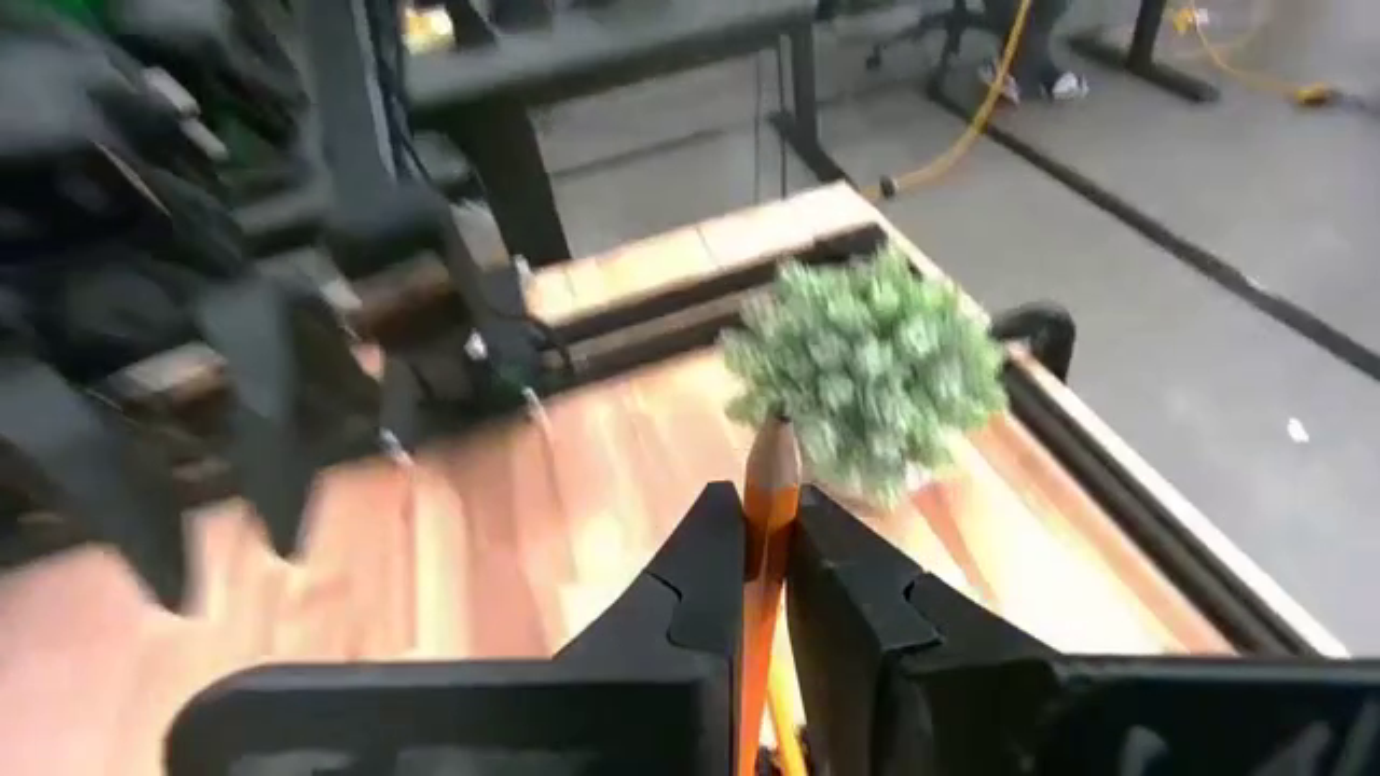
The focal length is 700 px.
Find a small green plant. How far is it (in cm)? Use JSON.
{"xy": [859, 352], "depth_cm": 35.6}
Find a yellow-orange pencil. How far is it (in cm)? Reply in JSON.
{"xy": [773, 460], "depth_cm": 9.4}
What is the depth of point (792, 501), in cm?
9.4
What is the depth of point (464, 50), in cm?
79.5
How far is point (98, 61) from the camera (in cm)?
17.5
